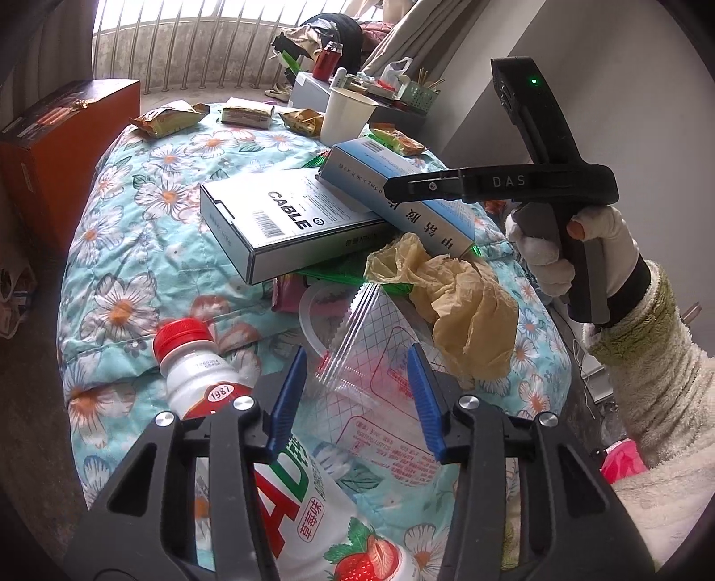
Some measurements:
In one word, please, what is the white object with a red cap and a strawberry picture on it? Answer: Bottle
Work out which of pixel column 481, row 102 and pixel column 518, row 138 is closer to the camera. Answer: pixel column 481, row 102
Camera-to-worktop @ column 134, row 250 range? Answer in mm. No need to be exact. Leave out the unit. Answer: 163
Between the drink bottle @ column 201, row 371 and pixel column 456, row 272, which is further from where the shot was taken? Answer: pixel column 456, row 272
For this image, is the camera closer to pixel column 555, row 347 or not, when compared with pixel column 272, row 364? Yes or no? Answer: no
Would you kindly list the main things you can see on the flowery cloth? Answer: Bottle, boxes, crumpled paper, clear plastic packaging, cup, snack packets
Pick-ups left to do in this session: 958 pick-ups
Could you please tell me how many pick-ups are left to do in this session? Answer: There are 958 pick-ups left to do in this session.
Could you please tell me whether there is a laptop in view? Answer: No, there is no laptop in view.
